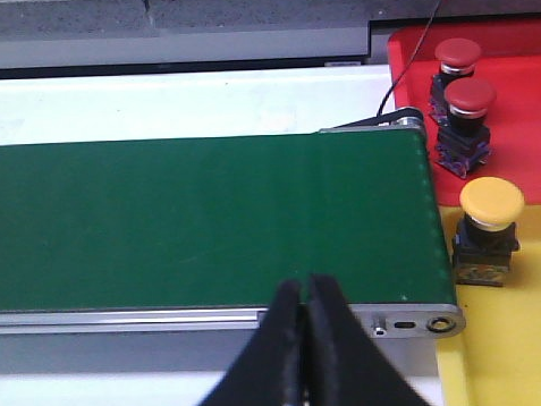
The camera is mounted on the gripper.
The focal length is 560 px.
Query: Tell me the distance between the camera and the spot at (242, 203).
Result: 37.0 cm
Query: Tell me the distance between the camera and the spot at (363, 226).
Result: 34.5 cm
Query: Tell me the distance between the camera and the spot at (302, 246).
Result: 34.0 cm
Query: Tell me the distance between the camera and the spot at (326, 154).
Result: 39.3 cm
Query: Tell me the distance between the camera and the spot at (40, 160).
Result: 42.4 cm
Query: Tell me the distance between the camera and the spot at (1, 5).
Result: 56.3 cm
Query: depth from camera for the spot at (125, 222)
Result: 37.1 cm
